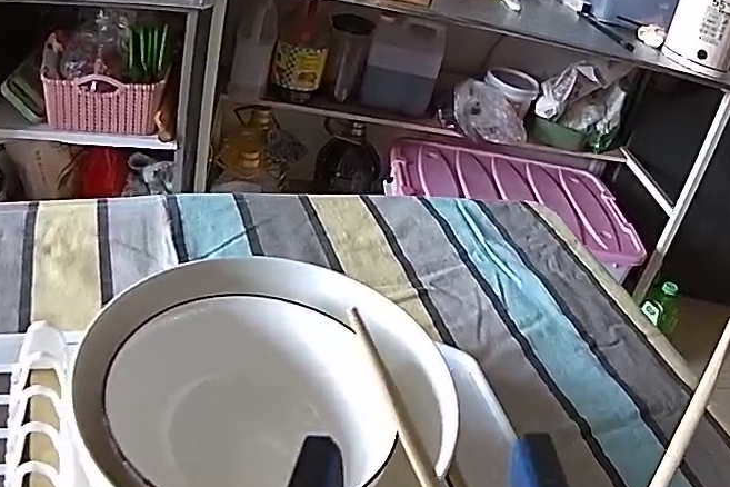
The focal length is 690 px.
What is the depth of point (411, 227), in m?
0.526
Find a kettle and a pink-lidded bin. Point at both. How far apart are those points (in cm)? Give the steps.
Kettle: pixel (712, 13), depth ~ 115.8 cm
Pink-lidded bin: pixel (422, 169), depth ~ 146.2 cm
Difference in the image plane ~ 61.9 cm
Depth difference = 146.2 - 115.8 = 30.4 cm
Straight-line distance = sqrt(difference in the image plane**2 + depth difference**2) = sqrt(61.9**2 + 30.4**2) = 69.0 cm
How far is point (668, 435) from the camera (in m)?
0.408
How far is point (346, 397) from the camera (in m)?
0.288
